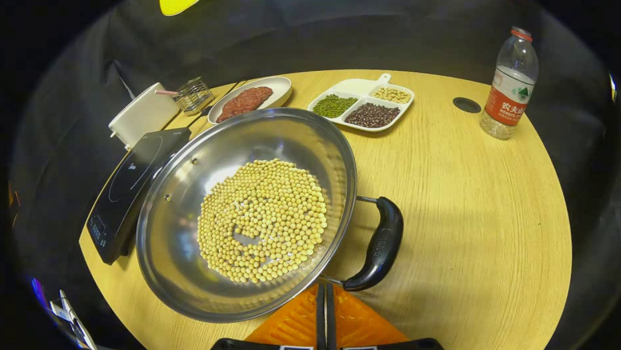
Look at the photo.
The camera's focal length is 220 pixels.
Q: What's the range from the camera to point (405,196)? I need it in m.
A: Somewhere near 0.213 m.
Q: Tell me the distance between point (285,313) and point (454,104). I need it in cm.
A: My estimate is 40.6 cm.
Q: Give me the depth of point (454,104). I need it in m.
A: The depth is 0.296 m.
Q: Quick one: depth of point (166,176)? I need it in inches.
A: Estimated at 10.0 in.
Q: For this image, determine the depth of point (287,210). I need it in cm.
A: 22.6 cm.
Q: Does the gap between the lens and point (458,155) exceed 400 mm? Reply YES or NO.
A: NO
